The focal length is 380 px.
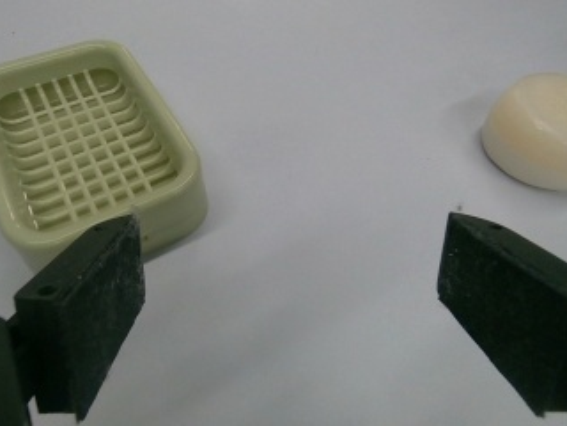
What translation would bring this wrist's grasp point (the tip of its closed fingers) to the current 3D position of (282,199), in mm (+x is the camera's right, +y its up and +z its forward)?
(-2, 13, 86)

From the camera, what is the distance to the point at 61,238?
13.7 centimetres

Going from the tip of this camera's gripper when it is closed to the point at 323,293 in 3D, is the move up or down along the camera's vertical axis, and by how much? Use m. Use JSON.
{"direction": "down", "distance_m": 0.029}

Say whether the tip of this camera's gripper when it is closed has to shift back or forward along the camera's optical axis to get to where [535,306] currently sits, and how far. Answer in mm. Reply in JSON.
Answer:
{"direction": "back", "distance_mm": 41}

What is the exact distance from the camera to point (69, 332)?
6.2cm

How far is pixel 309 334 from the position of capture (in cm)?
16.1

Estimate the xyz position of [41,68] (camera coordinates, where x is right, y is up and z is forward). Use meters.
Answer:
(-0.129, 0.077, 0.193)

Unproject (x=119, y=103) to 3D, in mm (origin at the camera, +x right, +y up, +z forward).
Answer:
(-89, 59, 201)

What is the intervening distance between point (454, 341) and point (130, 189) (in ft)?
0.515

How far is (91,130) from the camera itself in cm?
19.3

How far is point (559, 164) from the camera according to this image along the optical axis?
206 millimetres

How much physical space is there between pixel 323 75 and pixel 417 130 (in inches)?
2.83

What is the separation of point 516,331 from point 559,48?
1.064ft

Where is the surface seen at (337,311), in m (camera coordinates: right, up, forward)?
(0.023, -0.043, 0.169)

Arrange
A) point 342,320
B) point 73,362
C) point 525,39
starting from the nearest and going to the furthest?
1. point 73,362
2. point 342,320
3. point 525,39

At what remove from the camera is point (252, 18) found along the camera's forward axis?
0.291 meters

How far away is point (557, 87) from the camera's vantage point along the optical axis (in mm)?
222

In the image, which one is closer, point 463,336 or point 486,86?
point 463,336

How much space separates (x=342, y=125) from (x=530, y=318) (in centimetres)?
17.8

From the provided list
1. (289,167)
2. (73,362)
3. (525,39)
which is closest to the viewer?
(73,362)

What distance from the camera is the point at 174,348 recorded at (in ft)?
0.494

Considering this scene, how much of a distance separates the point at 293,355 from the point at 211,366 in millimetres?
33

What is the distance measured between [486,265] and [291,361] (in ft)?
0.310

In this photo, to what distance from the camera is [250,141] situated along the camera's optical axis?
21.9cm

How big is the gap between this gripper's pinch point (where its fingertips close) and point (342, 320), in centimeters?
7.1

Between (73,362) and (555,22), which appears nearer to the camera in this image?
(73,362)

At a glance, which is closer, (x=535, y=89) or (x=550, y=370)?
(x=550, y=370)
